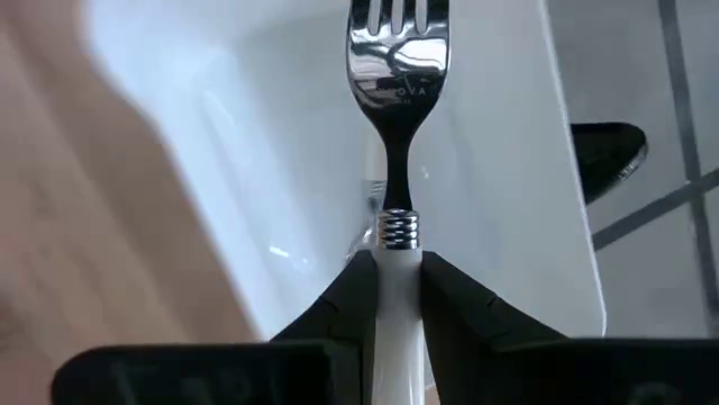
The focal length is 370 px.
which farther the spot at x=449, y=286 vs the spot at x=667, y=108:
the spot at x=667, y=108
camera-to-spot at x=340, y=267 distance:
21 centimetres
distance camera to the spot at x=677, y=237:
148 centimetres
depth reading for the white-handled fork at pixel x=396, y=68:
9 centimetres
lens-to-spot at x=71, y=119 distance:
16 centimetres
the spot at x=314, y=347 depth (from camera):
3 centimetres
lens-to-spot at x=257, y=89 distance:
18 centimetres
